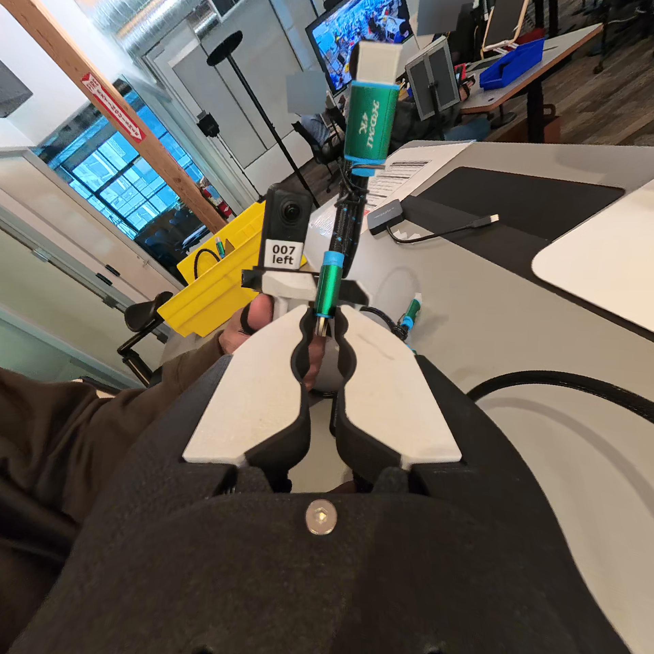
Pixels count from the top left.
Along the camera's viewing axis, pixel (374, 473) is seven centimetres out.
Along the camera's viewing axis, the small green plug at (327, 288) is thirteen centimetres out.
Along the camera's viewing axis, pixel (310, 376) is twenty-six centimetres out.
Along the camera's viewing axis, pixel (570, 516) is fifteen centimetres out.
